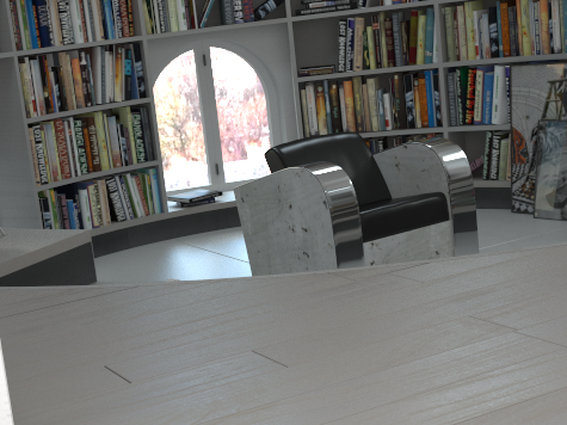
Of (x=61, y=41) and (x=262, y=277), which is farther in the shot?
(x=61, y=41)

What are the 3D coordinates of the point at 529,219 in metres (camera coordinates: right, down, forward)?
(1.39, 0.04, 6.17)

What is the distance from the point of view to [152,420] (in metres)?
1.65

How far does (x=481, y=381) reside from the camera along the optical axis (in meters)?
1.69

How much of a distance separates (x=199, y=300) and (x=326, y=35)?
4.85m

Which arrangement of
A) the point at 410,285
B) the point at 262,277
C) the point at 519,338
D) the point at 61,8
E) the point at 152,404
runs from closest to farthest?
1. the point at 152,404
2. the point at 519,338
3. the point at 410,285
4. the point at 262,277
5. the point at 61,8

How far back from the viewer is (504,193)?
649 centimetres

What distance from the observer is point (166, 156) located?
33.1 metres

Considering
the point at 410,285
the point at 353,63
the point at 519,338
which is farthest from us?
the point at 353,63

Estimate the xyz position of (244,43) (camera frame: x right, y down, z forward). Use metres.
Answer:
(-0.26, -1.12, 7.02)

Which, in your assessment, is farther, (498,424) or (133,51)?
(133,51)

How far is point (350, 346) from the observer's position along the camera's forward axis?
6.32ft

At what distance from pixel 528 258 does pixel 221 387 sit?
0.95 meters

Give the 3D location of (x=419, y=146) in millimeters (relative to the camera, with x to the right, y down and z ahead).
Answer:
(613, -300, 4887)

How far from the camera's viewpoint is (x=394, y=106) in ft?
22.1

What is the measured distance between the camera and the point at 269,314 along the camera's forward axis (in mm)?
2187

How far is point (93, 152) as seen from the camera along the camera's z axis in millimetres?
6321

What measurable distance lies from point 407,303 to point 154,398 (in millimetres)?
635

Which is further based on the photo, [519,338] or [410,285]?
[410,285]

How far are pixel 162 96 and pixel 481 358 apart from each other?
31.6 metres

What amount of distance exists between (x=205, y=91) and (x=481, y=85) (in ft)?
5.95

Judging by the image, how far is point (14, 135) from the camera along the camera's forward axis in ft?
19.4

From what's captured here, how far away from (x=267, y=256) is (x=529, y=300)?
2.79 m
